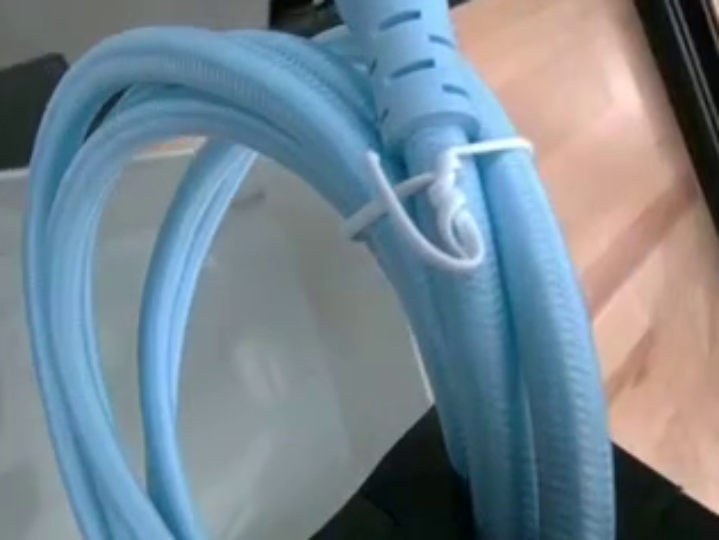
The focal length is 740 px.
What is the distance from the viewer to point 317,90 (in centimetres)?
8.7

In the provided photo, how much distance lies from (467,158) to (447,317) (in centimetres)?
1.7

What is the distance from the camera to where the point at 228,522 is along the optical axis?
0.841 ft

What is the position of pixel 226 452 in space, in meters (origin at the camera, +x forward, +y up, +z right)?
(0.260, -0.064, -0.046)

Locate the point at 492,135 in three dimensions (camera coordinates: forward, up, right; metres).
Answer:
(0.079, 0.014, 0.014)

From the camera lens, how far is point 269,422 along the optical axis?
272mm

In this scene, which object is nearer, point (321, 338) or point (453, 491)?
point (453, 491)

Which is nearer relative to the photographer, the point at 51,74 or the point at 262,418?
the point at 51,74

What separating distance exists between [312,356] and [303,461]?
0.040m

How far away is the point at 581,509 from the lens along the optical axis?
0.218ft

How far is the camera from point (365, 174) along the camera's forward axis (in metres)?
0.081

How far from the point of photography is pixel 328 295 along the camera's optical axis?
0.968 feet

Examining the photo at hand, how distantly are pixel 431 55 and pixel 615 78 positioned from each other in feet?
1.381

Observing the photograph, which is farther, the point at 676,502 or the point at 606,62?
the point at 606,62

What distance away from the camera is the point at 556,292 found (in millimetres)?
73

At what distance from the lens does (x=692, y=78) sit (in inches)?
19.21

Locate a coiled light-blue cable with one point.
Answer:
(458, 347)

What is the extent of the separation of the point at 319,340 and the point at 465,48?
17.4 cm
